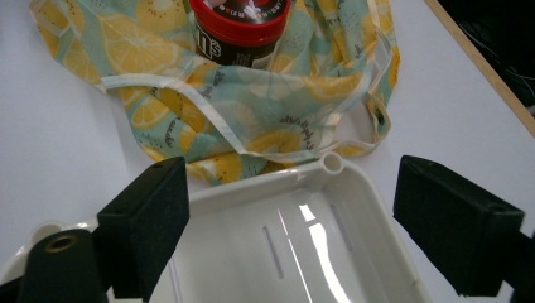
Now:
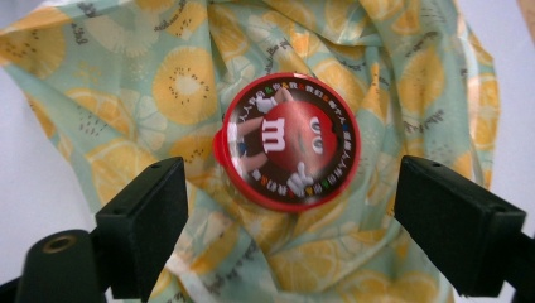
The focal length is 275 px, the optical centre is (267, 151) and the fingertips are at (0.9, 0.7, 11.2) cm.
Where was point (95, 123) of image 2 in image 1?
[100, 1]
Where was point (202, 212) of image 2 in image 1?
[188, 57]
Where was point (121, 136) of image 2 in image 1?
[120, 11]
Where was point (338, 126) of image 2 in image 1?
out of view
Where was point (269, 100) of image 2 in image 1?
out of view
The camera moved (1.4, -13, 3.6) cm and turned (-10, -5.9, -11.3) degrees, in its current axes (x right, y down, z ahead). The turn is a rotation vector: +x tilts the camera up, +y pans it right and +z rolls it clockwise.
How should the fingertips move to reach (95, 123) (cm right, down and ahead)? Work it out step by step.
In image 1: (100, 1)
Lens distortion: small
With the camera's turn undone = (100, 1) rotated by (10, 5.9, 11.3) degrees = (157, -89)
Parallax in y = -89 − 123 = -212 px
Pixels from centre = -89 − 151 = -240 px
Depth = (focal length × move down − pixels from centre × move ahead) ÷ parallax = (275 × (-13) − (-240) × 3.6) ÷ (-212) = (-3575 − (-864)) ÷ (-212) = -2711 ÷ (-212) = 12.8 cm
Right of the camera = (x − centre x) × depth ÷ focal length = (95 − 267) × 12.8 ÷ 275 = -8.0 cm
Down from the camera = (y − centre y) × depth ÷ focal length = (123 − 151) × 12.8 ÷ 275 = -1.3 cm
From the fingertips = (right, down, depth) − fingertips = (-8.0, -1.3, 12.8) − (0.9, 0.7, 11.2) = (-8.9, -2.0, 1.6) cm
Between the fingers? no
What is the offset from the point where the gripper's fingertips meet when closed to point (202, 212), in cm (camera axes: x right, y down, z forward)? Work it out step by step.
In image 1: (188, 57)
Lens distortion: small
With the camera's turn undone = (188, 57) rotated by (10, 5.9, 11.3) degrees = (238, -10)
Parallax in y = -10 − 212 = -222 px
Pixels from centre = -10 − 151 = -161 px
Depth = (focal length × move down − pixels from centre × move ahead) ÷ parallax = (275 × (-13) − (-161) × 3.6) ÷ (-222) = (-3575 − (-579.6)) ÷ (-222) = -2995.4 ÷ (-222) = 13.5 cm
Right of the camera = (x − centre x) × depth ÷ focal length = (202 − 267) × 13.5 ÷ 275 = -3.2 cm
Down from the camera = (y − centre y) × depth ÷ focal length = (212 − 151) × 13.5 ÷ 275 = 3.0 cm
From the fingertips = (right, down, depth) − fingertips = (-3.2, 3.0, 13.5) − (0.9, 0.7, 11.2) = (-4.1, 2.3, 2.3) cm
Between the fingers? no
